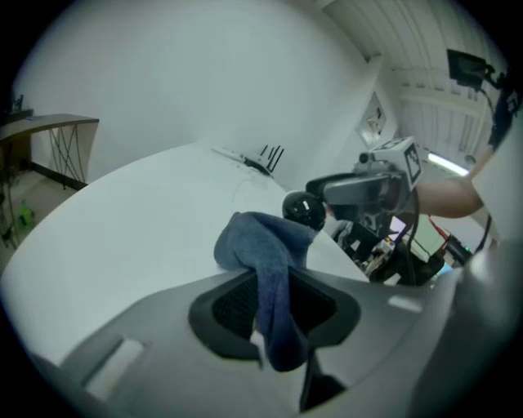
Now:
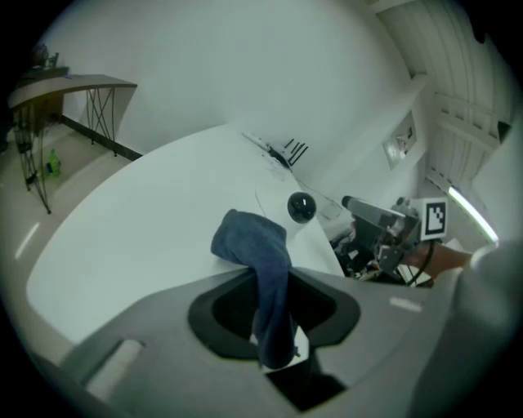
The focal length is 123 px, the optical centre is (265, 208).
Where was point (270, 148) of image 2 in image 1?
[245, 159]
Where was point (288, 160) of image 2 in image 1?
[266, 167]
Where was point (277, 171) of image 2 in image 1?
[256, 179]
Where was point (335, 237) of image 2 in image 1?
[333, 233]
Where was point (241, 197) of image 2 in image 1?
[216, 227]
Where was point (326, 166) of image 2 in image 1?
[306, 165]
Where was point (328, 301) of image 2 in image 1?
on the gripper
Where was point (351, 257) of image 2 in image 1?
[355, 248]
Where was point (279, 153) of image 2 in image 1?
[255, 162]
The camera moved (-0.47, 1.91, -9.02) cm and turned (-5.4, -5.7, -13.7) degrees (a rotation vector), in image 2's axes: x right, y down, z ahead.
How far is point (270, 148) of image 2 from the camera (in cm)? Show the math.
In image 1: (245, 159)
Lens distortion: small
Without the rotation = (245, 159) rotated by (5.4, 5.7, 13.7) degrees = (271, 143)
Disparity in y = 143 - 148 = -5 px, too small to triangulate
Depth ≈ 83.9 cm
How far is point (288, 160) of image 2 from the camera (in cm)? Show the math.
In image 1: (266, 167)
Lens distortion: small
Without the rotation = (266, 167) rotated by (5.4, 5.7, 13.7) degrees = (290, 156)
Disparity in y = 156 - 160 = -4 px, too small to triangulate
Depth ≈ 83.2 cm
